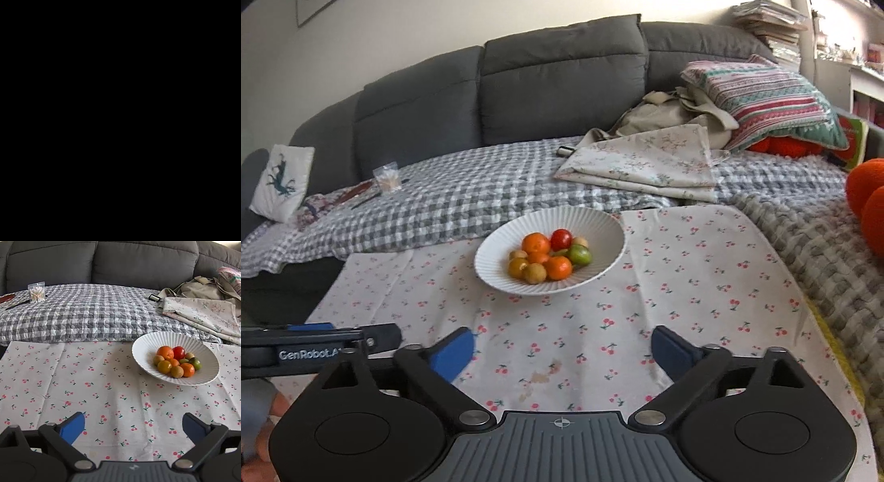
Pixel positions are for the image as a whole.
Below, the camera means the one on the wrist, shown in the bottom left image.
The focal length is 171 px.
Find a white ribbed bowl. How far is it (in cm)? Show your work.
Pixel: (147, 345)
Opposite edges: (133, 343), (219, 374)
Apparent size = √((219 - 133)² + (374 - 343)²) = 91 px
True size ≈ 21.7 cm
Depth = focal length × true size / apparent size = 171 × 21.7 / 91 = 40.8 cm
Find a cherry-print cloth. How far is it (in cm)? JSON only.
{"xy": [90, 394], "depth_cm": 33.1}
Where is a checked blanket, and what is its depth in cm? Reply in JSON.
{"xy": [90, 317], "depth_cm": 47.2}
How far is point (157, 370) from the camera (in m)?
0.376
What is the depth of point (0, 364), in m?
0.362
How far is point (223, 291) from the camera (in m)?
0.666
